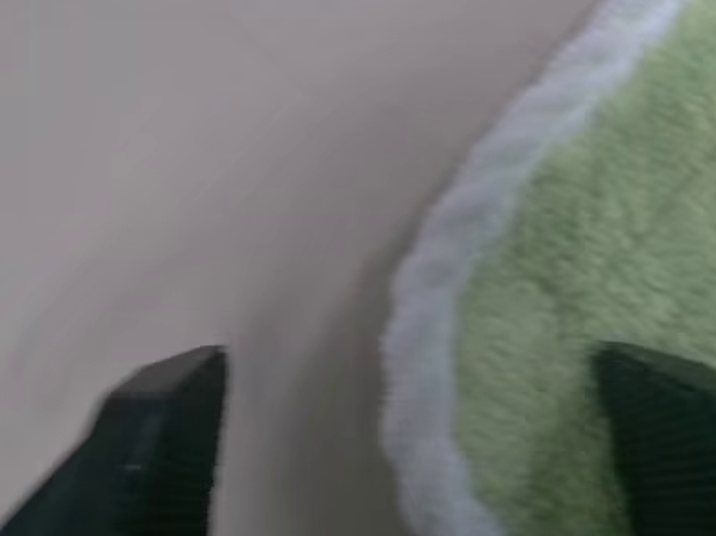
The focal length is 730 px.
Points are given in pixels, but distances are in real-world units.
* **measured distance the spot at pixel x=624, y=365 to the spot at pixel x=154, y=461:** 5.9 cm
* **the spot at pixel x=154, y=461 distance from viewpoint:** 7.0 cm
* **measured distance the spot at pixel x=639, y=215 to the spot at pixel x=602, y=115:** 1.8 cm
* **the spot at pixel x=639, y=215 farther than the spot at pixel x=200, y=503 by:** 2.0 cm
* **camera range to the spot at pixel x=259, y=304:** 13.2 cm
